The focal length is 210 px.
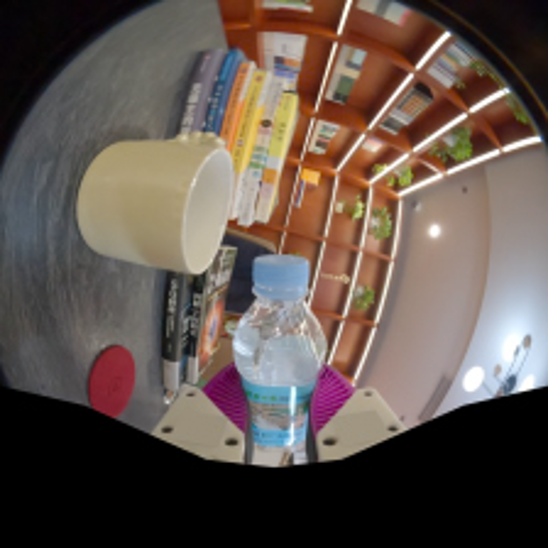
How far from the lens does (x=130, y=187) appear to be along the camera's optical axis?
83mm

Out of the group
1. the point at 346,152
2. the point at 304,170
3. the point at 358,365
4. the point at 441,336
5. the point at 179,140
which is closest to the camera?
the point at 179,140

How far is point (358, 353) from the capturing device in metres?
2.519

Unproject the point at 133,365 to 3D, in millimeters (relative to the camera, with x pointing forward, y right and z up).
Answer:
(183, -160, -105)

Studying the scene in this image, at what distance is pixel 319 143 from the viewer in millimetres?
1815

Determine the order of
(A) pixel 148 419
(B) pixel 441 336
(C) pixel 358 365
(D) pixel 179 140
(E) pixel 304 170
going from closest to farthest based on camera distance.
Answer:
1. (D) pixel 179 140
2. (A) pixel 148 419
3. (B) pixel 441 336
4. (E) pixel 304 170
5. (C) pixel 358 365

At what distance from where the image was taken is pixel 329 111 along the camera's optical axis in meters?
1.237

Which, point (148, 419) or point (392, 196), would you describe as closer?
point (148, 419)

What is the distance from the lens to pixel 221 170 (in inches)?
5.16

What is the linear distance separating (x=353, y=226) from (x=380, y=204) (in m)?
0.486

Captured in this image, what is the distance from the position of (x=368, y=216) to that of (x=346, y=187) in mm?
450

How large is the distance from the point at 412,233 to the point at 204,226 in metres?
2.605

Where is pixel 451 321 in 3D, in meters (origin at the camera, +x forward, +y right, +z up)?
(1.326, 1.526, -0.424)

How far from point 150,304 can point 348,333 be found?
8.555ft

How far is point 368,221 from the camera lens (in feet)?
7.219

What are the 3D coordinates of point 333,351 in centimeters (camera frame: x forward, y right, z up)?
(233.0, 68.7, -91.9)

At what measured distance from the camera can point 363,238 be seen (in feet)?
7.263

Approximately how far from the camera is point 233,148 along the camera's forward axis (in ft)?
0.707

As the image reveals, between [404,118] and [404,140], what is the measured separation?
0.302 m

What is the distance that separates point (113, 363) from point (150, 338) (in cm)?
8.5

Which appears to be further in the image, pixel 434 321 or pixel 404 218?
pixel 404 218

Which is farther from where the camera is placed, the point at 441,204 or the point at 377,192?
the point at 377,192

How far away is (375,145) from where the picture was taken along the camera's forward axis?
1.526 metres
